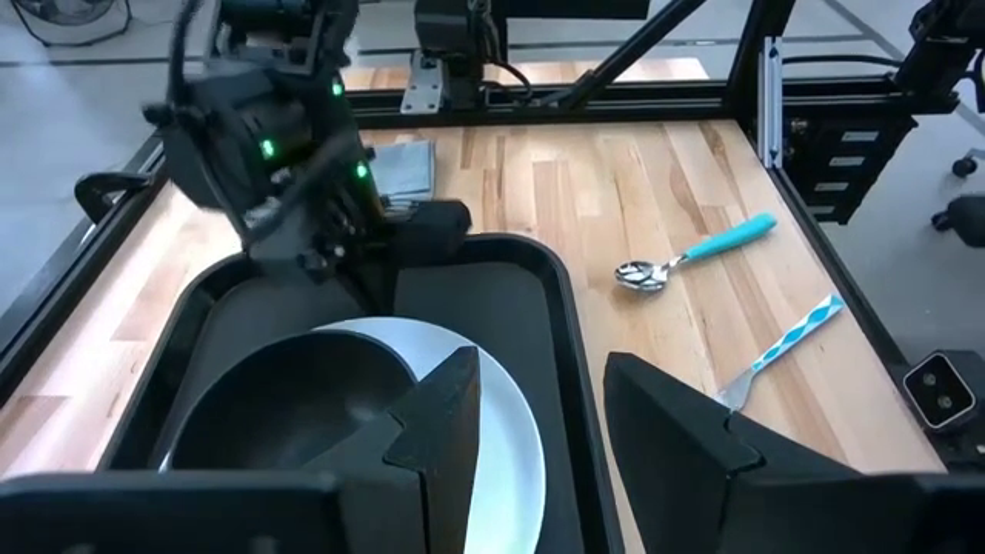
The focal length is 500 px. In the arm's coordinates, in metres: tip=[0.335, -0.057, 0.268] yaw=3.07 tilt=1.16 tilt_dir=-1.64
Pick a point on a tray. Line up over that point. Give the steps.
Tray: at (504, 283)
Where the gripper would land: below the picture
Gap right in the picture ~ -0.007 m
Gap up in the picture ~ 0.274 m
Picture right, in the arm's axes = (cos(yaw), sin(yaw)) = (cos(3.07), sin(3.07)) = (-0.997, 0.072)
Picture up, in the arm's axes = (-sin(yaw), cos(yaw)) = (-0.072, -0.997)
Move = gap right * picture right + gap up * picture up = -0.007 * (-0.997, 0.072) + 0.274 * (-0.072, -0.997) = (-0.013, -0.274) m
New position = tip + move = (0.335, -0.057) + (-0.013, -0.274) = (0.322, -0.331) m
Distance to move = sqrt((-0.013)**2 + (-0.274)**2) = 0.274 m
Lined up to begin with (within 0.02 m)? 0.274 >= 0.02, so no
